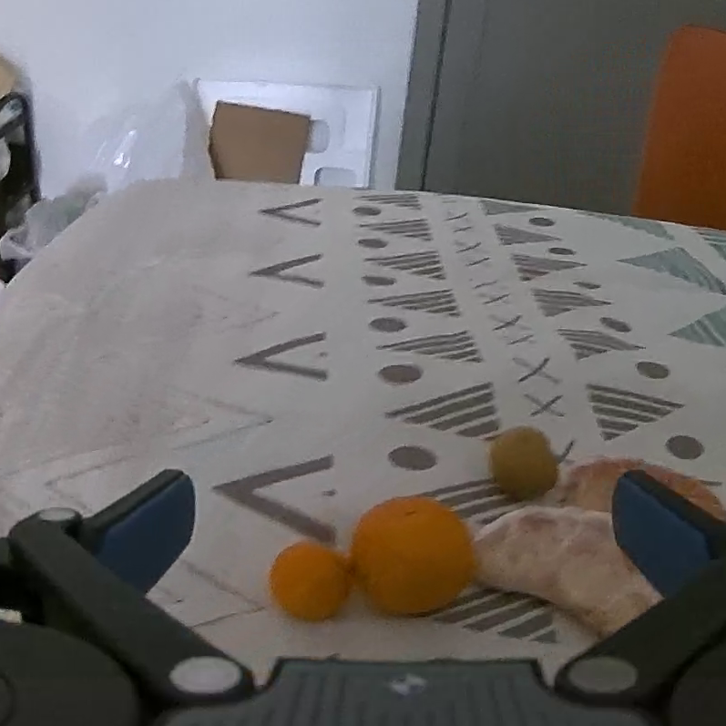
**How wide do my fingers need to spread to hold the small orange fruit near 410,545, in millimetres? Leave out the unit.**
37

**How far is it from the cloth near 323,355 over to the brown fruit near 521,458, in millimetres? Leave out the unit.**
108

